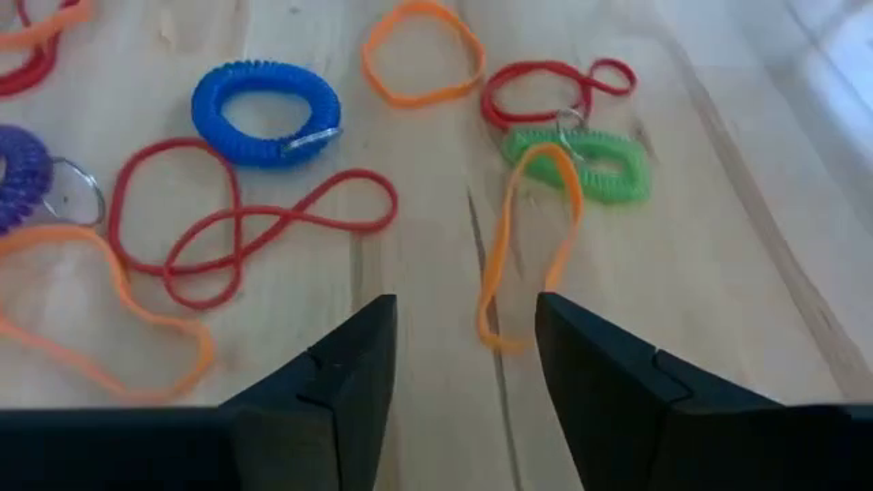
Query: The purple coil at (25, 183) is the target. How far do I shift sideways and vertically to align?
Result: I'd say 0.13m left and 0.03m up.
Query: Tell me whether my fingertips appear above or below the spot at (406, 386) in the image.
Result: The fingertips appear above the spot at (406, 386) in the image.
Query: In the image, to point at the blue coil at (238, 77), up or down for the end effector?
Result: In the picture, up.
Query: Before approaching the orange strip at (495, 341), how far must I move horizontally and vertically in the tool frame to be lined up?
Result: Move the gripper 0.01m right and 0.02m down.
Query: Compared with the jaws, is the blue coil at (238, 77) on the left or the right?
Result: Left, no doubt.
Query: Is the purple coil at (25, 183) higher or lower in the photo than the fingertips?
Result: The purple coil at (25, 183) is higher in the photo.
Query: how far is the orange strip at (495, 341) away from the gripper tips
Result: Looks like 0.04m.
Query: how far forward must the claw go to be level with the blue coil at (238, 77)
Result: Roughly 0.09m.
